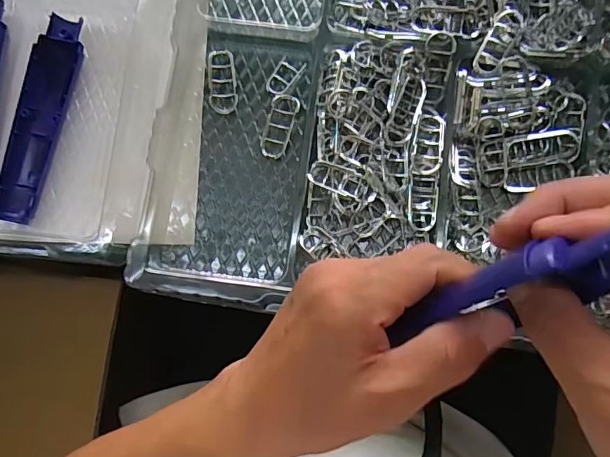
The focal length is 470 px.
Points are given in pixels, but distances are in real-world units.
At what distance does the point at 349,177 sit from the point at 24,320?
16.71 inches

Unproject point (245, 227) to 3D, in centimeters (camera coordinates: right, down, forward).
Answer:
(-4.6, -0.1, 36.8)

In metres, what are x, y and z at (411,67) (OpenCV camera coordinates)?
(0.082, -0.124, 0.361)

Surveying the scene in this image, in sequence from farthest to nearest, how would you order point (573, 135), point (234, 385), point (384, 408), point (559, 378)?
point (573, 135) → point (234, 385) → point (384, 408) → point (559, 378)

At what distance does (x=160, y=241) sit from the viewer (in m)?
0.359

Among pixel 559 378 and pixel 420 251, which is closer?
pixel 559 378

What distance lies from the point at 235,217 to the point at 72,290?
323 millimetres

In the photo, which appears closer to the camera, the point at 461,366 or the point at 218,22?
the point at 461,366

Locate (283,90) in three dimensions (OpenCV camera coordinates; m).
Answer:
(-0.017, -0.111, 0.380)

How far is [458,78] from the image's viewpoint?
1.176 feet

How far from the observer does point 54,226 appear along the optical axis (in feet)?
1.223

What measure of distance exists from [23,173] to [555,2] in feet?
1.438

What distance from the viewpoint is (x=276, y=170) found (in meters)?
0.374

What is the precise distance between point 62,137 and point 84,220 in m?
0.070

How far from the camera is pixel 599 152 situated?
364 millimetres

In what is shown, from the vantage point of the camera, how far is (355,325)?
201 millimetres

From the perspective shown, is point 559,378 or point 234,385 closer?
point 559,378

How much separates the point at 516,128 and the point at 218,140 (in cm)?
23.0

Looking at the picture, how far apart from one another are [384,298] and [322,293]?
2.7cm

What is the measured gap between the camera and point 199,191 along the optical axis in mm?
372

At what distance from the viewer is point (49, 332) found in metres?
0.566

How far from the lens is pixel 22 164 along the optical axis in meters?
0.370

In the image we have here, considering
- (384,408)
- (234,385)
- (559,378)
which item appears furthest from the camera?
(234,385)
